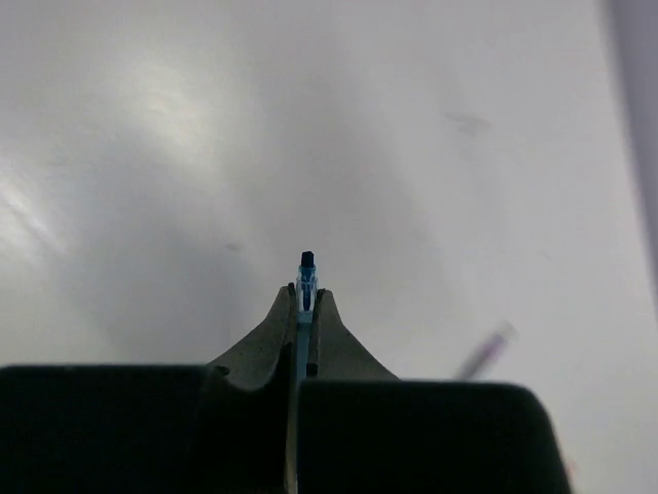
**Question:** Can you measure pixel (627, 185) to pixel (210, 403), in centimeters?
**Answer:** 52.8 centimeters

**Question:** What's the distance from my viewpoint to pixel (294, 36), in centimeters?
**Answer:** 26.4 centimeters

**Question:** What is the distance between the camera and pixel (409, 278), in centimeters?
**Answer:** 34.3 centimeters

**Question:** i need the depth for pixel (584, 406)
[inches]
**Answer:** 19.3 inches

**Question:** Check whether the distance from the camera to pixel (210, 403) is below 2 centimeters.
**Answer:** No

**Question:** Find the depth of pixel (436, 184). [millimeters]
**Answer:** 333 millimeters

